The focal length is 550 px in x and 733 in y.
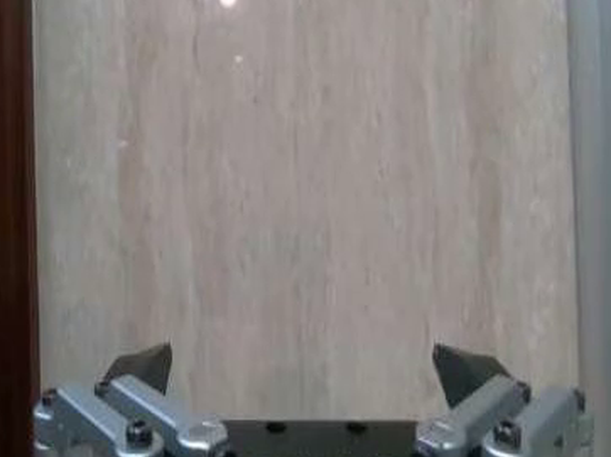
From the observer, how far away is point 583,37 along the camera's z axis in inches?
19.92

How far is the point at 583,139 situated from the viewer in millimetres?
513

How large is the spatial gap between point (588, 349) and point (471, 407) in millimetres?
431

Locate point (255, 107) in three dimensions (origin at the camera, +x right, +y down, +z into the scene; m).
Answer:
(-0.047, -0.086, 0.504)

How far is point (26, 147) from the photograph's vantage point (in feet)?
1.536

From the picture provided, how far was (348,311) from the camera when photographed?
51.7 centimetres

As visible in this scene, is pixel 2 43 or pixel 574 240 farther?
pixel 574 240

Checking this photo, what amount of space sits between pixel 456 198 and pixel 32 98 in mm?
397

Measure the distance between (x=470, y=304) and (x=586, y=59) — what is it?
199 millimetres

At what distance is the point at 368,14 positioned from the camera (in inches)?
20.00

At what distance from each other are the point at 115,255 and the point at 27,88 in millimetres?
137

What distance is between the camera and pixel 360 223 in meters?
0.515

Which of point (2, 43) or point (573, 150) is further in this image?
point (573, 150)

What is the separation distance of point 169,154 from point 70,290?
13.3 centimetres

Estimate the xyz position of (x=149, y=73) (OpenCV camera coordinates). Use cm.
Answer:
(-14.6, -10.9, 49.5)

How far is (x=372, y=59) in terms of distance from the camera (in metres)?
0.510

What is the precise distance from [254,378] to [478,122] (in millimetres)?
278

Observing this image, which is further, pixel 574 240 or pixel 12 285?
pixel 574 240

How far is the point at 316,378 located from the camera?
51.7cm

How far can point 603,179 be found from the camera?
500 mm

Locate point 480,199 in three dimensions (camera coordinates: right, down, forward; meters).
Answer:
(0.164, -0.021, 0.522)
